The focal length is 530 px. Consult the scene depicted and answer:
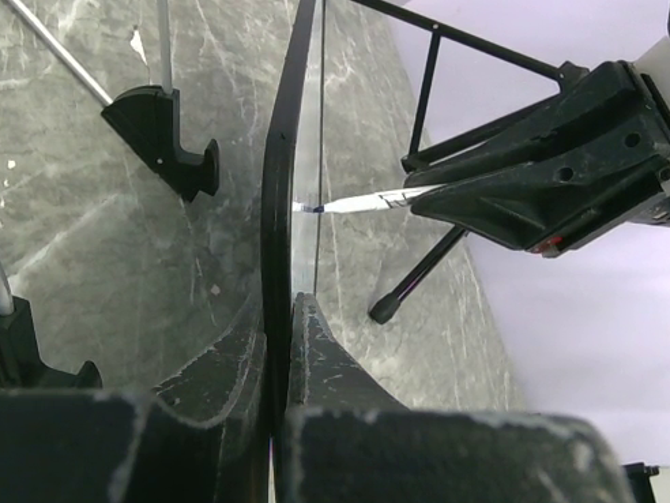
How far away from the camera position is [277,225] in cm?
11.8

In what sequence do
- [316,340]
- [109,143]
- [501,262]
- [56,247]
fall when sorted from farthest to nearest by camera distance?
[501,262]
[109,143]
[56,247]
[316,340]

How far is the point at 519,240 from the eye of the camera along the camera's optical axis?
31.9 centimetres

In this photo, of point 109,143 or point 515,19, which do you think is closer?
point 109,143

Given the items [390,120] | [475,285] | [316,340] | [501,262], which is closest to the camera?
[316,340]

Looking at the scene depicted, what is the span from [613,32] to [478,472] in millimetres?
893

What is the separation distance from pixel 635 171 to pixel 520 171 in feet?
0.17

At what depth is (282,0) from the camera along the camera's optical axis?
1.782 ft

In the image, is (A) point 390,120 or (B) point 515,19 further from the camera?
(B) point 515,19

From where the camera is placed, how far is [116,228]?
26.4 cm

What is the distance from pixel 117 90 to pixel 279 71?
0.696 ft

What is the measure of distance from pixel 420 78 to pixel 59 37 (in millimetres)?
705

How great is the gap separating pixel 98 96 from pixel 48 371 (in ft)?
0.52

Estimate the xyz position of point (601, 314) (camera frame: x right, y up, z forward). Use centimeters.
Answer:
(38.6, -9.1, 78.9)

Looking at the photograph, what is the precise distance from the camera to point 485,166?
0.974 feet

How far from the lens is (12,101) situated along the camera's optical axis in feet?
0.78

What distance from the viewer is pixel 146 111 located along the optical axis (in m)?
0.28

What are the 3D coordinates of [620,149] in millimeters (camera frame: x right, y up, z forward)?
(137, 49, 260)

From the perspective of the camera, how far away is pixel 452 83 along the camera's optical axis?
2.898ft

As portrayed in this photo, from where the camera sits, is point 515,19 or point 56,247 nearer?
point 56,247

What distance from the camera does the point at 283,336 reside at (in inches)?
4.33

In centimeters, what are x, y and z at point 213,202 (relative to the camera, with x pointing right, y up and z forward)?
(-7.8, 3.1, 33.7)

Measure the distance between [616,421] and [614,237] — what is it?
0.871ft
